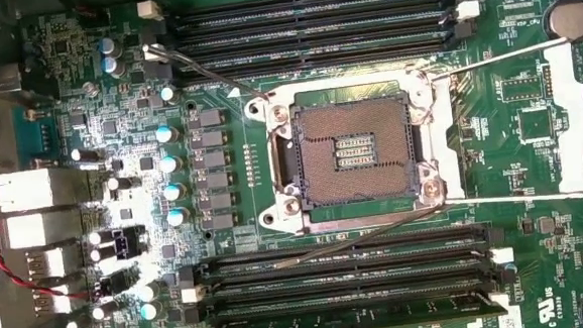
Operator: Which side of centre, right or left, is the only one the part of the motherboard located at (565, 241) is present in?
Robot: Right
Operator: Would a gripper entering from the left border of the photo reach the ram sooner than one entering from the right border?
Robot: No
